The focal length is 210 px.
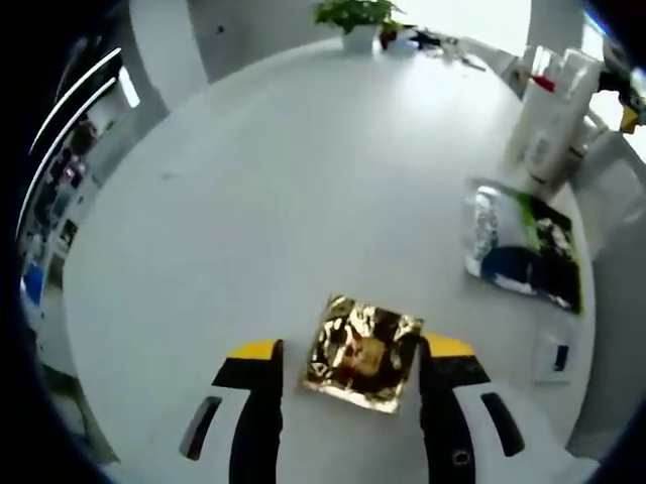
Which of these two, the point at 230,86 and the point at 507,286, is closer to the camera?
the point at 507,286

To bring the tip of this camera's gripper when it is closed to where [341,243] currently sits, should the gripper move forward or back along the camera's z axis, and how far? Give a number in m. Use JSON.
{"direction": "forward", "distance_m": 0.033}

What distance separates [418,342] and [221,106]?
569 millimetres

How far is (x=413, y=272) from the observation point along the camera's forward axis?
0.466 feet

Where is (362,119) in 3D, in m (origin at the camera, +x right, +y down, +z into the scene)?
(0.027, -0.170, 0.245)

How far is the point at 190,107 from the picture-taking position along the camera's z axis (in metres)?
0.450

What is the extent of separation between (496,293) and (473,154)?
0.552 feet

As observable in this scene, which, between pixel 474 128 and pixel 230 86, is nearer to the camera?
pixel 474 128

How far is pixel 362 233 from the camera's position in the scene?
16.0 cm

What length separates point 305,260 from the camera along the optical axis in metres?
0.153

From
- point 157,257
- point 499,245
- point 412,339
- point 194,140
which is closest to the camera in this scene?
point 412,339

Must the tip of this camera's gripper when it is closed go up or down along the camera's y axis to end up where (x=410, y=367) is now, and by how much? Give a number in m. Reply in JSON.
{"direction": "down", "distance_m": 0.022}

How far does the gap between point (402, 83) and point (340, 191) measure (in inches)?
13.51

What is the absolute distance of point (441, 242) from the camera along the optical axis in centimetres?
15.1

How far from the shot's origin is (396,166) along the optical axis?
19.4 cm

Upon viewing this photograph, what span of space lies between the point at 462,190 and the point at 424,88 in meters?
0.301

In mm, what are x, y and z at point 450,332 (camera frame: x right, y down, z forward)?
(70, 55, 119)

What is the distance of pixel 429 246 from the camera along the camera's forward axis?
0.150 meters

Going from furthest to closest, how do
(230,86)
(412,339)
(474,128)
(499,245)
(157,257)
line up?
(230,86) > (474,128) > (157,257) > (499,245) > (412,339)

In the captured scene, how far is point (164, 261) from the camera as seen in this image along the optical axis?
0.163 m

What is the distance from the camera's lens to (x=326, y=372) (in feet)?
0.377

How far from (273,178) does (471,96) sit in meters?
0.444

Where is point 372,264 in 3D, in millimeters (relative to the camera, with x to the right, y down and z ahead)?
(21, 11, 147)

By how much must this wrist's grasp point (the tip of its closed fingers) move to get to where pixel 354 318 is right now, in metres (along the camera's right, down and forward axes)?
(0.010, -0.006, 0.006)

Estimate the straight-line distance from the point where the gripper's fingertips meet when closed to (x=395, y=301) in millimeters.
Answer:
41

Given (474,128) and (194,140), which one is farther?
(194,140)

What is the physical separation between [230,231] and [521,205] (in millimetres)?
284
